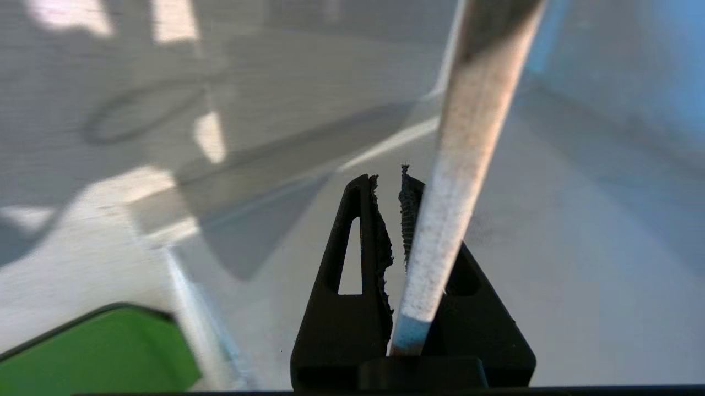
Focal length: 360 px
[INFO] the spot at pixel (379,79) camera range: 366 millimeters.
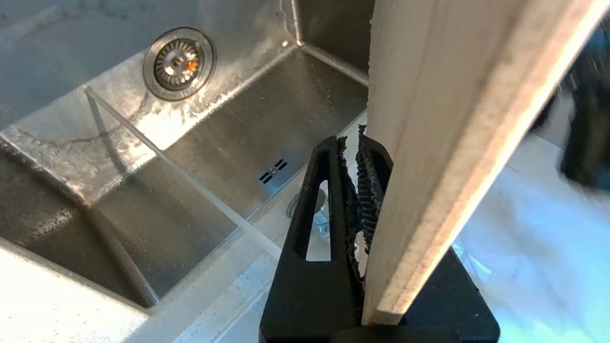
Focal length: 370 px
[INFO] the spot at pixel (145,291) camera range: 497 millimeters.
